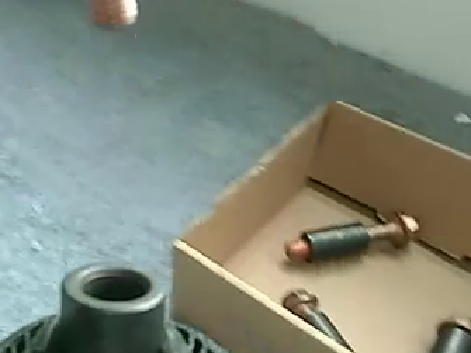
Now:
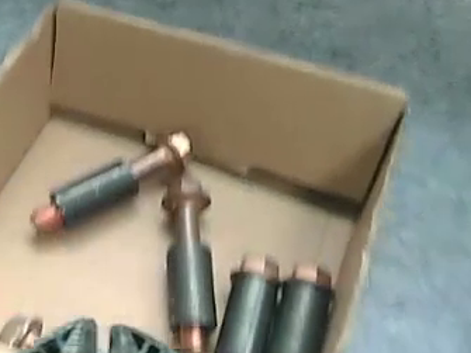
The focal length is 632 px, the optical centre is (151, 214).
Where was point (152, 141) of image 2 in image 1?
[382, 218]
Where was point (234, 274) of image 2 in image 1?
[441, 325]
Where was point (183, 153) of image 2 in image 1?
[412, 230]
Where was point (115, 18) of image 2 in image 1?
[382, 123]
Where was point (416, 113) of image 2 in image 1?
out of view
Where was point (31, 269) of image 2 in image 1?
[280, 281]
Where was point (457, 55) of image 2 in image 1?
out of view
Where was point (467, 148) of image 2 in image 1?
out of view
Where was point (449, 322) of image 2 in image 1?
out of view
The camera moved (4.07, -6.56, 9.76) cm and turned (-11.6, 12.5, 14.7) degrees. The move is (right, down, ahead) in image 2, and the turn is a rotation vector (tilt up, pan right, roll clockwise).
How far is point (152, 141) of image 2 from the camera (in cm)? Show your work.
In image 1: (382, 218)
Lens distortion: small
Corrected for the turn = (382, 218) rotated by (11.6, -12.5, -14.7) degrees = (218, 52)
Parallax in y = 52 - 141 = -89 px
Pixels from centre = 52 - 214 = -162 px
Depth = (focal length * move down - pixels from centre * move ahead) / parallax = (632 * (-6.56) - (-162) * 9.76) / (-89) = (-4145.92 - (-1581.12)) / (-89) = -2564.8 / (-89) = 28.8 cm
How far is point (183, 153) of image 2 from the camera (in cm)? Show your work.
In image 1: (412, 230)
Lens distortion: small
Corrected for the turn = (412, 230) rotated by (11.6, -12.5, -14.7) degrees = (247, 57)
Parallax in y = 57 - 153 = -96 px
Pixels from centre = 57 - 214 = -157 px
Depth = (focal length * move down - pixels from centre * move ahead) / parallax = (632 * (-6.56) - (-157) * 9.76) / (-96) = (-4145.92 - (-1532.32)) / (-96) = -2613.6 / (-96) = 27.2 cm
